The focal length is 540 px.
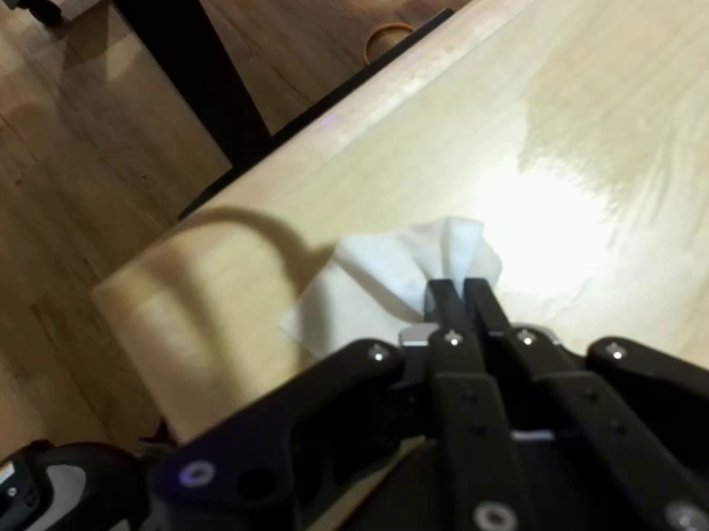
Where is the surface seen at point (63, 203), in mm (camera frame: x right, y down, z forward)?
(-600, -127, 1129)

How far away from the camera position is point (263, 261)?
0.190 meters

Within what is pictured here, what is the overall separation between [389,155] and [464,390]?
0.377 ft

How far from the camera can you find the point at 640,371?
113 millimetres

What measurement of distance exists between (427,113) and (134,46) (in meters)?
1.240

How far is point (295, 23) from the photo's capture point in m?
1.193

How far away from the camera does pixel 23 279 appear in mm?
1087

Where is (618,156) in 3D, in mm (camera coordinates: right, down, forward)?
(90, -37, 183)

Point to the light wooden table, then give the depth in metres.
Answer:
[701,147], 0.180 metres

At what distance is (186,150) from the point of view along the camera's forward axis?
112.8cm

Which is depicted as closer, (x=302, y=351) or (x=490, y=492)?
(x=490, y=492)

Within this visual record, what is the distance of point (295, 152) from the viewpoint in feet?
0.663

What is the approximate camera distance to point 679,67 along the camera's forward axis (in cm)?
19.0

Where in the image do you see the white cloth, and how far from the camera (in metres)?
(362, 295), 0.179 metres

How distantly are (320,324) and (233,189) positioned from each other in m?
0.062

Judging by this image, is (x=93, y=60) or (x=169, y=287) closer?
(x=169, y=287)

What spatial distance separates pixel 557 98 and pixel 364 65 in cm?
101.2

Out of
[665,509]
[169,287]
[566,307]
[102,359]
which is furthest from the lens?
[102,359]

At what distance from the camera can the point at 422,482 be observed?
86 millimetres
